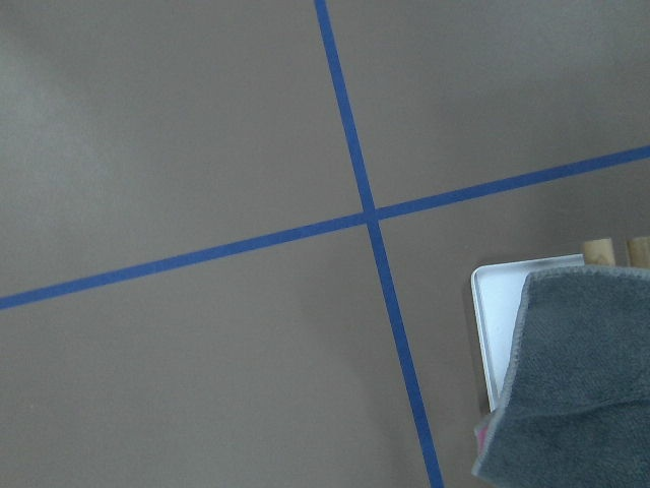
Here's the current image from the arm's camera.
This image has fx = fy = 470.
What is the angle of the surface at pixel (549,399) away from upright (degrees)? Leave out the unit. 62
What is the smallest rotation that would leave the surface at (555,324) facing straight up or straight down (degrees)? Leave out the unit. 23
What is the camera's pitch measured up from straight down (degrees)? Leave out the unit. 8
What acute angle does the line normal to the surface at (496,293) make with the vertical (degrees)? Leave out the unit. 0
